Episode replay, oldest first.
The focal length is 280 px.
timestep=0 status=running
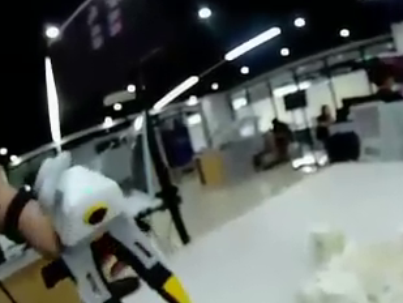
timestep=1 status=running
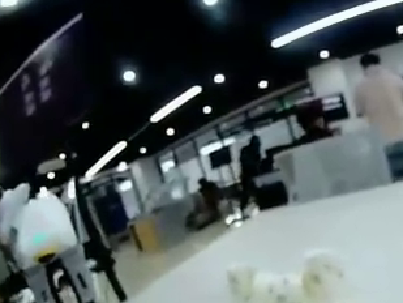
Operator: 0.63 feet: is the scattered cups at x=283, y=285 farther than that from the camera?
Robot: yep
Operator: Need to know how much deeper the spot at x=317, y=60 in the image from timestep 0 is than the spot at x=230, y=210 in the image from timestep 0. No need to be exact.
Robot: Compared with the spot at x=230, y=210 in the image from timestep 0, the spot at x=317, y=60 in the image from timestep 0 is farther from the lens by 5 feet.
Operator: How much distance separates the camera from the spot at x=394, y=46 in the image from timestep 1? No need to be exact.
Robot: Looking through the camera, the spot at x=394, y=46 in the image from timestep 1 is about 13 feet away.
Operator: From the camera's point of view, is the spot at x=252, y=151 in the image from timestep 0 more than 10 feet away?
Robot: yep
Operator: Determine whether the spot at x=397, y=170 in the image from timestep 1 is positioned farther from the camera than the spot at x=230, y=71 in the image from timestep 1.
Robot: nope
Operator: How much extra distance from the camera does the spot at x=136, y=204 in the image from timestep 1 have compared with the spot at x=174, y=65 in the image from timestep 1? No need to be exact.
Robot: From the camera, the spot at x=136, y=204 in the image from timestep 1 is more distant than the spot at x=174, y=65 in the image from timestep 1 by 5 feet.
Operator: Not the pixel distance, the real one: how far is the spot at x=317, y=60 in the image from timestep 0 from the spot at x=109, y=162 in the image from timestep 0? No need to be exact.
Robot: The 3D distance between the spot at x=317, y=60 in the image from timestep 0 and the spot at x=109, y=162 in the image from timestep 0 comes to 16 feet.
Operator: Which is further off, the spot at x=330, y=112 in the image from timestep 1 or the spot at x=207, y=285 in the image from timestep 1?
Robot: Of the spot at x=330, y=112 in the image from timestep 1 and the spot at x=207, y=285 in the image from timestep 1, the one farther from the camera is the spot at x=330, y=112 in the image from timestep 1.
